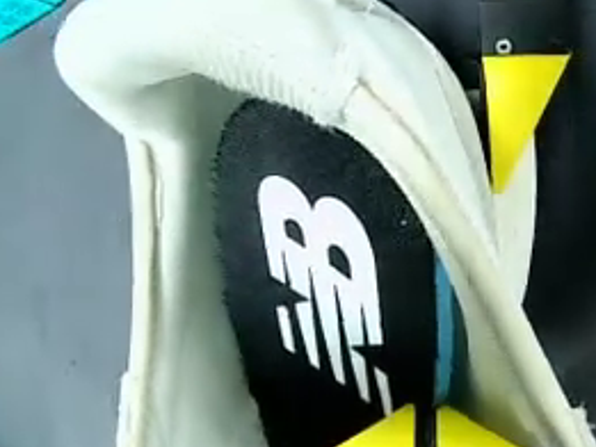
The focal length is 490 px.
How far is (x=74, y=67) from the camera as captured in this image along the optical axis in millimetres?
78

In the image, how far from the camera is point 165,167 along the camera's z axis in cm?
11.0

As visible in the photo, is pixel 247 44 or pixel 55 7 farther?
pixel 55 7

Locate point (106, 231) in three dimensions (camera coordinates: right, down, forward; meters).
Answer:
(-0.105, 0.004, 0.246)

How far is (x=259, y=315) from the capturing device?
13.1 centimetres

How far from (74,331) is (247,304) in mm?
192

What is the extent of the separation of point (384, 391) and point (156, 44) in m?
0.097

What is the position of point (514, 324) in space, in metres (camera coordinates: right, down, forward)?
(0.041, 0.020, 0.084)

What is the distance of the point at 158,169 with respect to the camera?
0.110 m

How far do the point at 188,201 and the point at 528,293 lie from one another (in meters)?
0.105

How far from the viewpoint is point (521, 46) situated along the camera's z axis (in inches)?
3.69

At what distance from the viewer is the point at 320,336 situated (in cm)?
12.4

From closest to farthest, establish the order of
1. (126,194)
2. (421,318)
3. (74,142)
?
(421,318) → (126,194) → (74,142)

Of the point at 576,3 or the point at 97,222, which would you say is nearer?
the point at 576,3

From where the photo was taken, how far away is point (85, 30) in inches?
2.96

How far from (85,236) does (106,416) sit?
4.11 inches

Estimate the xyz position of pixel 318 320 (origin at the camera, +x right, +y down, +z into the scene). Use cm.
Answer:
(0.5, 2.5, 12.3)

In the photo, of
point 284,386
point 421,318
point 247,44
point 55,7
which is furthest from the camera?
point 55,7

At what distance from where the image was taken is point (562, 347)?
0.132 metres

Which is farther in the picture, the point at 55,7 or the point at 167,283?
the point at 55,7

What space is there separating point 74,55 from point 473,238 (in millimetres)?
81

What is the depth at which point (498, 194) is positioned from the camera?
4.43 inches

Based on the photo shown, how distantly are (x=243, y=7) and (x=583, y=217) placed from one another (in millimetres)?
117
